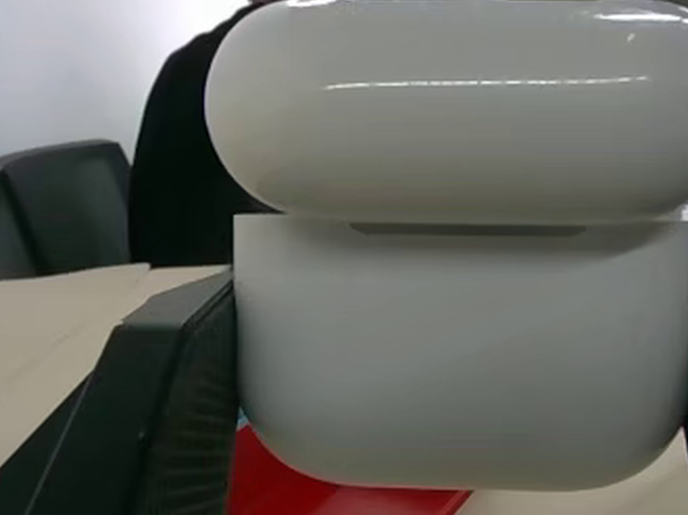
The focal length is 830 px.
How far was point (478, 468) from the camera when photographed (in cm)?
8.8

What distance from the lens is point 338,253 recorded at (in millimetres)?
89

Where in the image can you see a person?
(207, 144)

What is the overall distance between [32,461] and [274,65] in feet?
0.14

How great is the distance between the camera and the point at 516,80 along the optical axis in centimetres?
7.7

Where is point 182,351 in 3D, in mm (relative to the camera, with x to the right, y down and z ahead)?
(-15, 9, 78)

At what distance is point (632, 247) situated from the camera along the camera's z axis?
84 mm

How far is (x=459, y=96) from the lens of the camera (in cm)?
7.8

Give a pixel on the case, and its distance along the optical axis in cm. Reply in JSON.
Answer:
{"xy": [463, 290], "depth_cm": 8.6}

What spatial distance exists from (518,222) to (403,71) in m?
0.02

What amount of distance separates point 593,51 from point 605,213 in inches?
0.63

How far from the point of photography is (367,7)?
0.09 meters

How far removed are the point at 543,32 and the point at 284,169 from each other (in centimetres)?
2.9

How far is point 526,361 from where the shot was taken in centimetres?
8.4

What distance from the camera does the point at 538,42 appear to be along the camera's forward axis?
0.08 meters

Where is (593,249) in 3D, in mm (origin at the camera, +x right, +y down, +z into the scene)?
(26, -1, 84)
